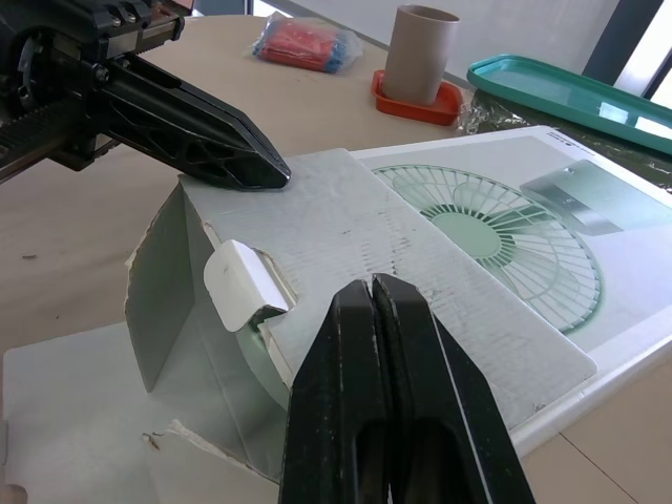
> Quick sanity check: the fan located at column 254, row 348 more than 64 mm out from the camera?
Yes
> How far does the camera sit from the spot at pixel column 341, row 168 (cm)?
It's 20.0 cm away.
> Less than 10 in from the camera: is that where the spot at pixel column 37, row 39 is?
Yes
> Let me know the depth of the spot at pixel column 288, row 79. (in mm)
Maybe 513 mm.
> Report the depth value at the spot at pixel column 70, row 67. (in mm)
It's about 141 mm away.
